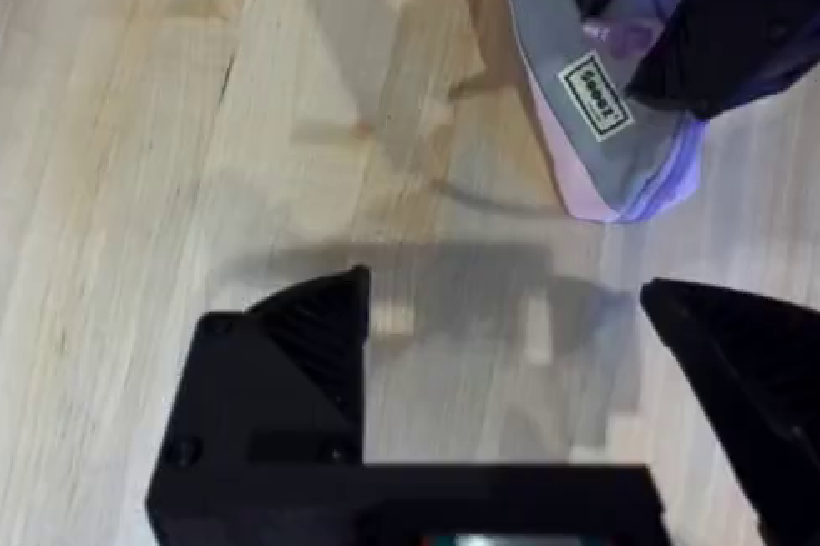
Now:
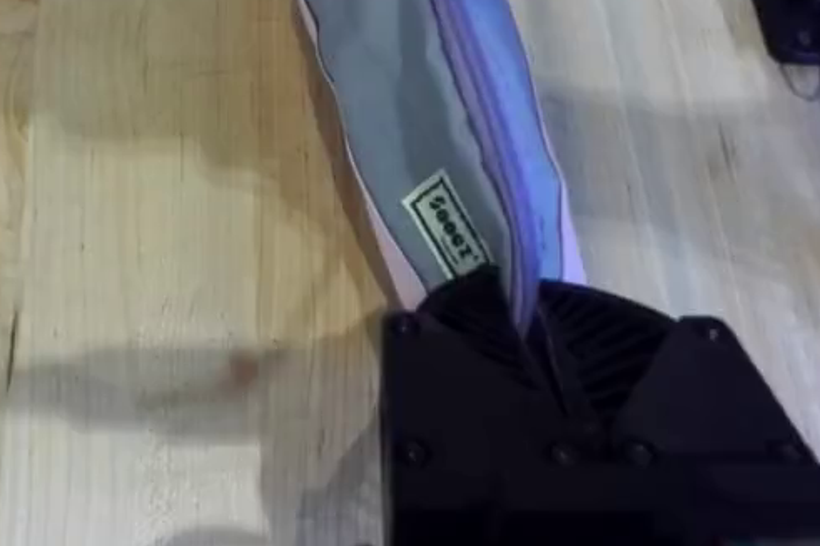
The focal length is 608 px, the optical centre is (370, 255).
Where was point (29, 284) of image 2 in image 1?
[242, 42]
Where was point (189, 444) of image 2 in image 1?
[318, 167]
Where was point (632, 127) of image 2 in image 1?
hidden
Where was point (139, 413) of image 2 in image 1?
[292, 139]
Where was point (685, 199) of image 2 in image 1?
hidden
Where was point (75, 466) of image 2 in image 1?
[249, 161]
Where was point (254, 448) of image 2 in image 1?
[358, 180]
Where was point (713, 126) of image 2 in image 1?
out of view
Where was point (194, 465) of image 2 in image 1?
[319, 180]
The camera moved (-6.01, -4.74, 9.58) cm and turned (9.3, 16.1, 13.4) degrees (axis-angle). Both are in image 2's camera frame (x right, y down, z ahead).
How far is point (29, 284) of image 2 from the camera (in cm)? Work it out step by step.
In image 1: (242, 42)
Lens distortion: small
Corrected for the turn = (242, 42) rotated by (-9.3, -16.1, -13.4) degrees = (18, 188)
Shift in y = 188 - 284 = -96 px
Pixels from centre = 188 - 255 = -67 px
Depth = (focal length * move down - pixels from centre * move ahead) / shift = (608 * (-4.74) - (-67) * 9.58) / (-96) = (-2881.92 - (-641.86)) / (-96) = -2240.06 / (-96) = 23.3 cm
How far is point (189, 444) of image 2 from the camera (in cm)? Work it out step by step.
In image 1: (318, 167)
Lens distortion: small
Corrected for the turn = (318, 167) rotated by (-9.3, -16.1, -13.4) degrees = (130, 300)
Shift in y = 300 - 444 = -144 px
Pixels from centre = 300 - 255 = 45 px
Depth = (focal length * move down - pixels from centre * move ahead) / shift = (608 * (-4.74) - 45 * 9.58) / (-144) = (-2881.92 - 431.1) / (-144) = -3313.02 / (-144) = 23.0 cm
